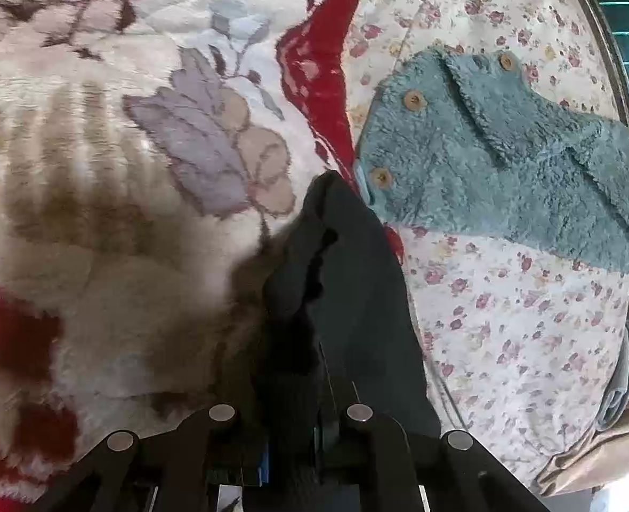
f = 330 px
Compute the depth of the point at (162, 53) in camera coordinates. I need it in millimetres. 151 millimetres
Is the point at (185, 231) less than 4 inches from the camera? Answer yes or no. no
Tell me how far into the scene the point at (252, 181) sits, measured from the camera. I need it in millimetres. 190 millimetres
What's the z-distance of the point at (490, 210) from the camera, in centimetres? 41.6 centimetres
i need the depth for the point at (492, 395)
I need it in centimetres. 56.3 centimetres
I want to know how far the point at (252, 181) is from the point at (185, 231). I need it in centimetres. 6.4 centimetres
